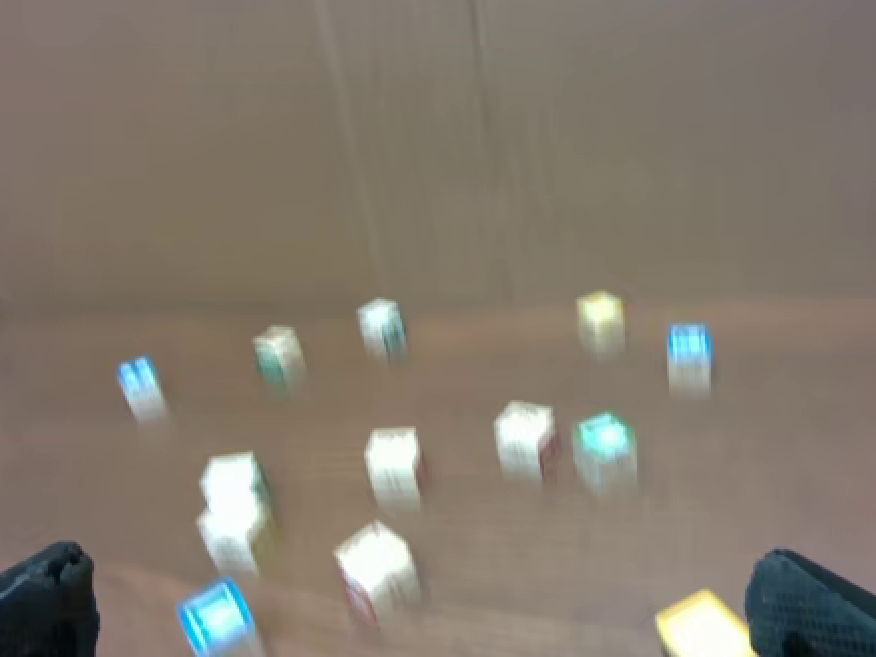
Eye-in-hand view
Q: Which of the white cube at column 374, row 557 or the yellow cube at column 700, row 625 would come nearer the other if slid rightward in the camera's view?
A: The white cube
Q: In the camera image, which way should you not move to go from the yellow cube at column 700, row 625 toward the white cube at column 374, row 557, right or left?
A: Right
